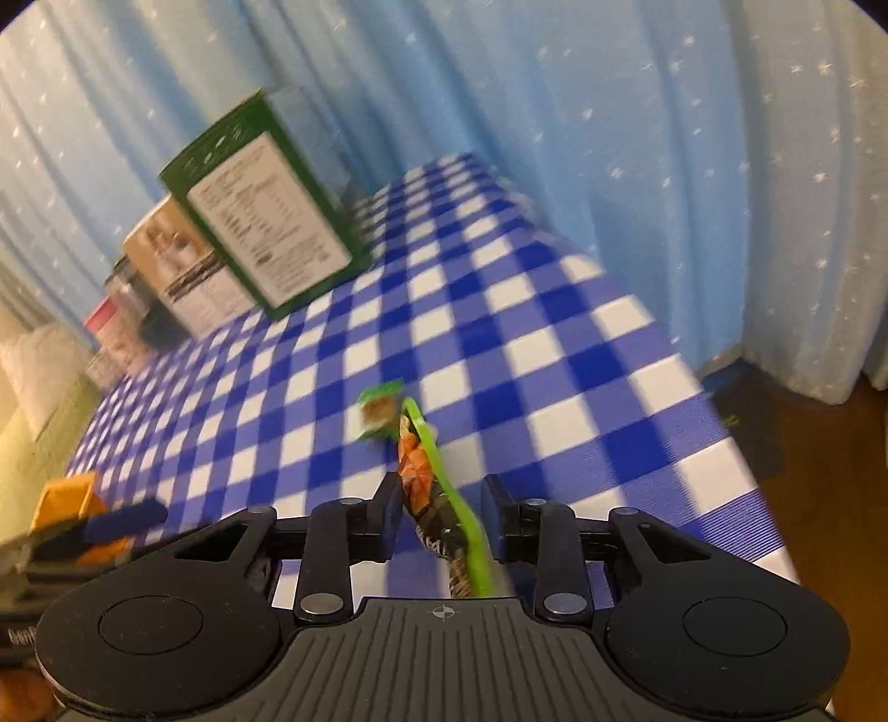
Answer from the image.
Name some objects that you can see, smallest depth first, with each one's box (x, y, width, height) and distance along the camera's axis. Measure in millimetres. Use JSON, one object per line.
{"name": "green box", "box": [160, 91, 212, 229], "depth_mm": 308}
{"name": "brown and white box", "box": [123, 196, 132, 142], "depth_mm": 438}
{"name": "pink container", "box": [84, 297, 72, 78], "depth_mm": 535}

